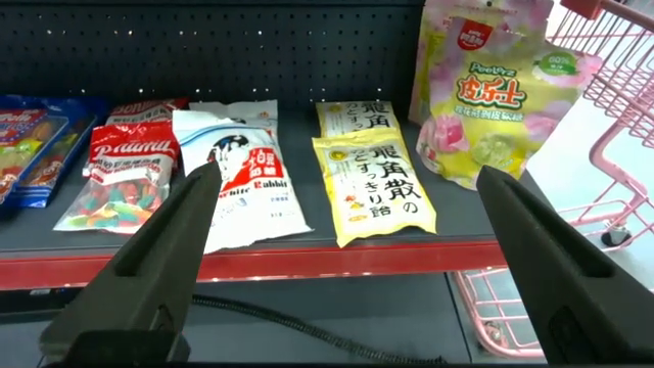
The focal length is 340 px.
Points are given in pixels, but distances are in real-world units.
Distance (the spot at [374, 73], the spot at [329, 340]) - 0.485 m.
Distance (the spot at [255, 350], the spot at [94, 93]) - 0.513 m.
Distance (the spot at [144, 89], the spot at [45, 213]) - 0.224 m.
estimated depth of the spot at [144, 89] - 0.516 m.
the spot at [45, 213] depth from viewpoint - 0.394 m.
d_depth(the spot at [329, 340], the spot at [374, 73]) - 0.124 m.
